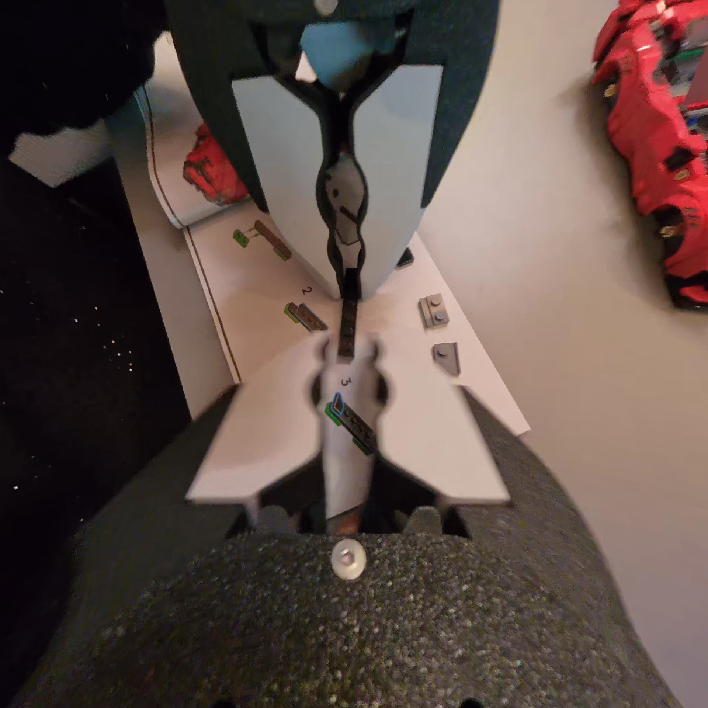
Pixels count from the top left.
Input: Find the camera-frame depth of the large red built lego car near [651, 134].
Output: The depth is 14.5 centimeters.
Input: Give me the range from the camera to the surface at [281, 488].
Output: I'd estimate 6.6 centimeters.
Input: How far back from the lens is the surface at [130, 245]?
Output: 22.3 centimeters or so.
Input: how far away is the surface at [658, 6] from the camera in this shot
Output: About 14.5 centimeters from the camera.
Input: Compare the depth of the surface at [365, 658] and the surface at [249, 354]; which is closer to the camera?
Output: Closer: the surface at [365, 658]
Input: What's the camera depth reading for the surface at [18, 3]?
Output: Around 14.4 centimeters.
